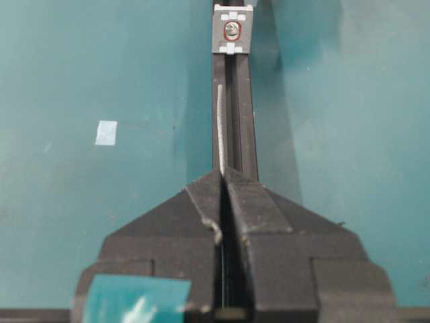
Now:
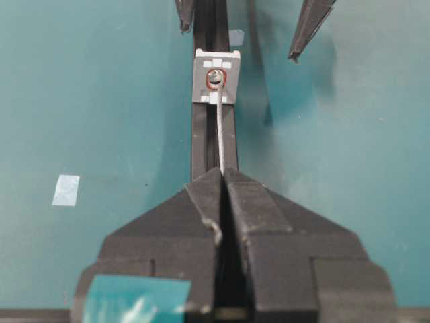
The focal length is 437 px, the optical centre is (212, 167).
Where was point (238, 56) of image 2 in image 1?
[251, 9]
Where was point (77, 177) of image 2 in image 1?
[115, 123]
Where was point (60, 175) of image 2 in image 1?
[100, 121]
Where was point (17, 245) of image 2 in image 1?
[69, 178]
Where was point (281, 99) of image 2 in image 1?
[291, 52]
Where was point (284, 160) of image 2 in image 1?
[294, 104]
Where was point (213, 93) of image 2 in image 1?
[230, 44]
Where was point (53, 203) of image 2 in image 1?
[96, 143]
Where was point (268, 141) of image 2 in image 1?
[279, 88]
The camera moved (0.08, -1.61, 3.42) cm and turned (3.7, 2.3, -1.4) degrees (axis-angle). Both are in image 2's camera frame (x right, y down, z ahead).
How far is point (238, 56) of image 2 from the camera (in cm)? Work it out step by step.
In image 1: (251, 9)
Lens distortion: small
Corrected for the turn = (251, 9) rotated by (-3.7, -2.3, 1.4) degrees = (236, 41)
Disparity in y = 41 - 56 = -15 px
Pixels from centre = 41 - 167 = -126 px
Depth = (focal length * move down - pixels from centre * move ahead) / disparity = (437 * (-1.61) - (-126) * 3.42) / (-15) = (-703.57 - (-430.92)) / (-15) = -272.65 / (-15) = 18.2 cm
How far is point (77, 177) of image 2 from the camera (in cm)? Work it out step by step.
In image 1: (115, 123)
Lens distortion: small
Corrected for the turn = (115, 123) rotated by (-3.7, -2.3, 1.4) degrees = (98, 148)
Disparity in y = 148 - 177 = -29 px
Pixels from centre = 148 - 167 = -19 px
Depth = (focal length * move down - pixels from centre * move ahead) / disparity = (437 * (-1.61) - (-19) * 3.42) / (-29) = (-703.57 - (-64.98)) / (-29) = -638.59 / (-29) = 22.0 cm
